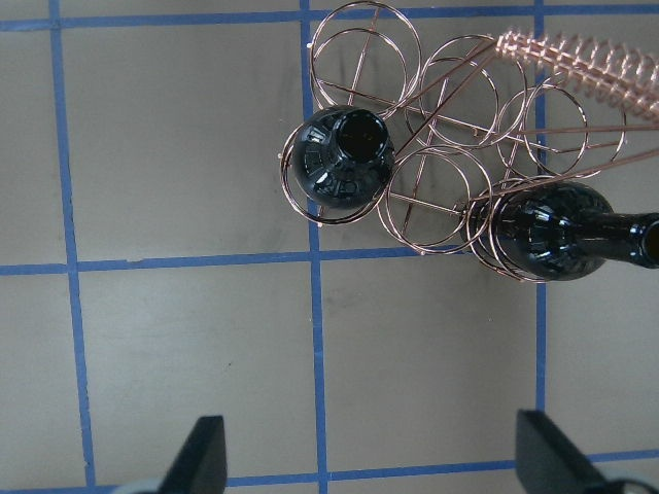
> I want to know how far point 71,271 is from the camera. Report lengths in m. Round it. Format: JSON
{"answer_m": 0.48}
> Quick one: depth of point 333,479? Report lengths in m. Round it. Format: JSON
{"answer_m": 0.51}
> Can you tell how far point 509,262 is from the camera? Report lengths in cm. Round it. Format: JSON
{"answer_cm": 37}
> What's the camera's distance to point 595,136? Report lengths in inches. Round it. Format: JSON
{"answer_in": 19}
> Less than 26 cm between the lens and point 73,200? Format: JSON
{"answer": false}
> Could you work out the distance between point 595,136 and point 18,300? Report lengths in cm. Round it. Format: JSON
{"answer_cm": 61}
